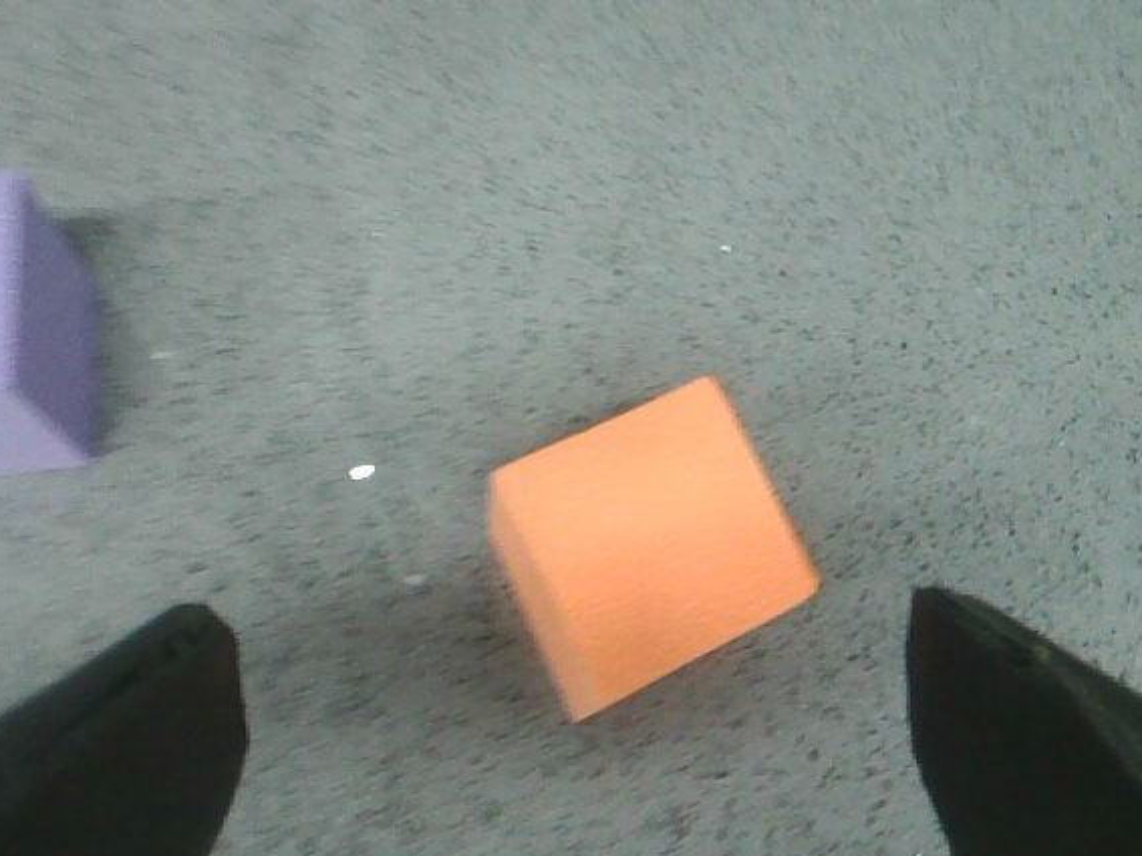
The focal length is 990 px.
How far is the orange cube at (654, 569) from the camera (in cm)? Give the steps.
Real span ≈ 5.8 cm
Edges: (582, 431), (698, 654)
Span in the image = √((698 - 582)² + (654 - 431)²) = 251 px
Depth = focal length · real span / span in the image = 990 · 5.8 / 251 = 22.9 cm
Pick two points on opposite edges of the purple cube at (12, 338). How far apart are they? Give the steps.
Real span ≈ 8.1 cm
Edges: (12, 172), (12, 472)
Span in the image = 472 - 172 = 300 px
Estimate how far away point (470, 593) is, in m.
0.28
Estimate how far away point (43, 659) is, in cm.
26.4
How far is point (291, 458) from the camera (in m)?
0.29
